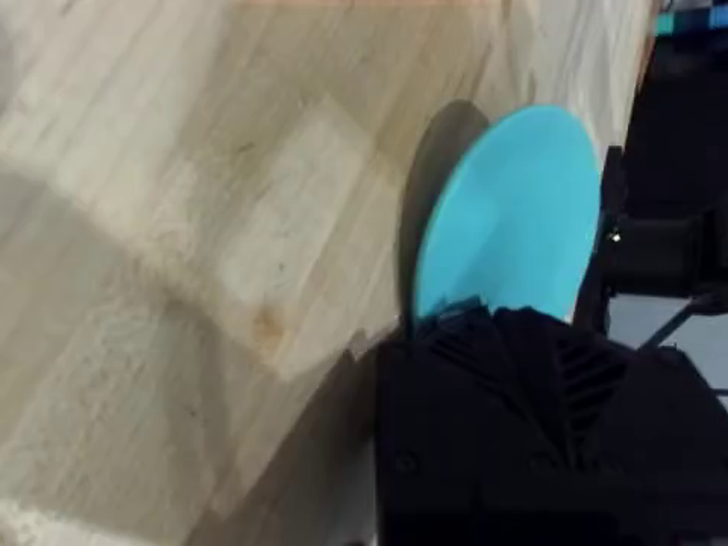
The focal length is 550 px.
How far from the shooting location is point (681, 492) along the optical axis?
0.10 metres

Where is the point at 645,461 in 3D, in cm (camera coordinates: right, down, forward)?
(6.4, 4.3, 12.5)

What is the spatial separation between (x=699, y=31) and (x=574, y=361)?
7.593 ft

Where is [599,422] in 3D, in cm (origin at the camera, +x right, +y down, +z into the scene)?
(5.8, 3.7, 13.6)

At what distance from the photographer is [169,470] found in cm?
10.6

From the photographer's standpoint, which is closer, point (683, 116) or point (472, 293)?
point (472, 293)

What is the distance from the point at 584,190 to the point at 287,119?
0.13 meters

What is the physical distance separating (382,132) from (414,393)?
7.6cm

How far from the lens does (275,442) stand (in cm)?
13.2

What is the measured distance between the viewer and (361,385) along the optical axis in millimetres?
164

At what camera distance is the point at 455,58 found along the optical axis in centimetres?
20.5

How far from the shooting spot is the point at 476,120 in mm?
227

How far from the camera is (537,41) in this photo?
0.29 meters

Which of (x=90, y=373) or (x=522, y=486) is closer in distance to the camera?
(x=90, y=373)

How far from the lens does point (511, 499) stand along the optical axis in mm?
111

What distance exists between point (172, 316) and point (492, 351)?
0.10 metres

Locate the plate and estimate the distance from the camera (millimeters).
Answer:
(511, 214), 196 millimeters

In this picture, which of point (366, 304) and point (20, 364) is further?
point (366, 304)
